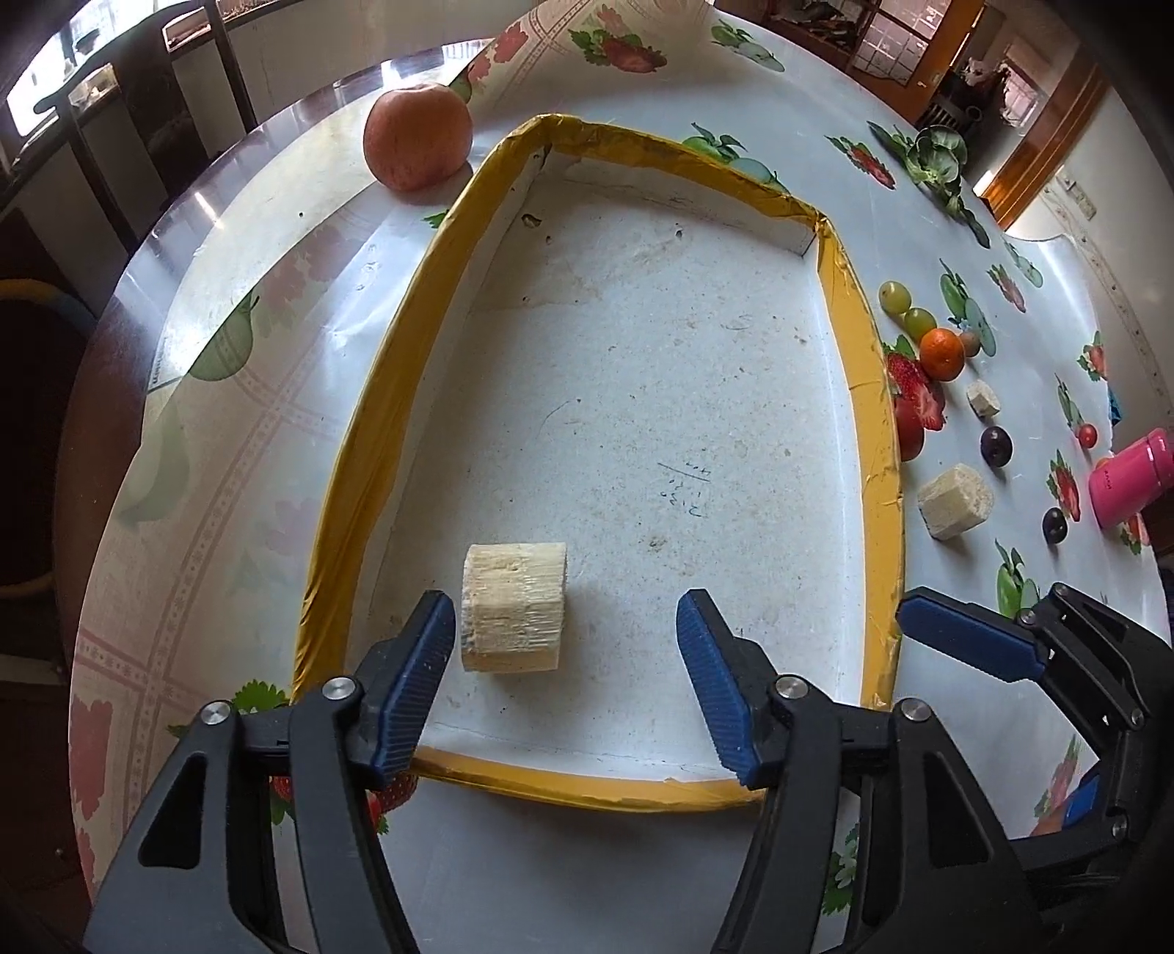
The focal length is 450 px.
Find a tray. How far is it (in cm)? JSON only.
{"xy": [866, 382], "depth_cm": 16.9}
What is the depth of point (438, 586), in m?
0.147
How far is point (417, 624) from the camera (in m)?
0.099
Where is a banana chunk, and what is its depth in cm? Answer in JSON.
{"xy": [514, 606], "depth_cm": 11.5}
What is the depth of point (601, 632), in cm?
14.8
